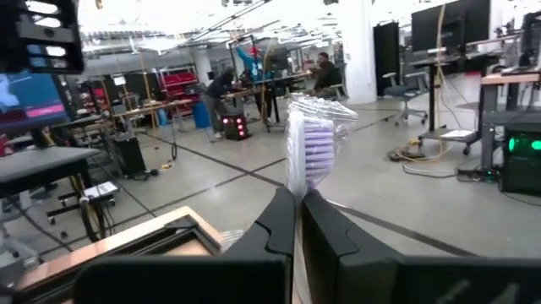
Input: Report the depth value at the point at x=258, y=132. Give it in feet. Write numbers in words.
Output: Eighteen feet
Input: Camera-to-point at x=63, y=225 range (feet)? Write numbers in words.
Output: Nine feet
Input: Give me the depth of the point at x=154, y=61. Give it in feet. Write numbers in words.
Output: Eighteen feet
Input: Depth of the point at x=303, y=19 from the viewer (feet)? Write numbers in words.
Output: Nineteen feet
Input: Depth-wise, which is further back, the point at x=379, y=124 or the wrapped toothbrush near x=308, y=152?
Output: The point at x=379, y=124
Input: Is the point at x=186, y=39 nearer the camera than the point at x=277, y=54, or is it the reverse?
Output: The point at x=277, y=54
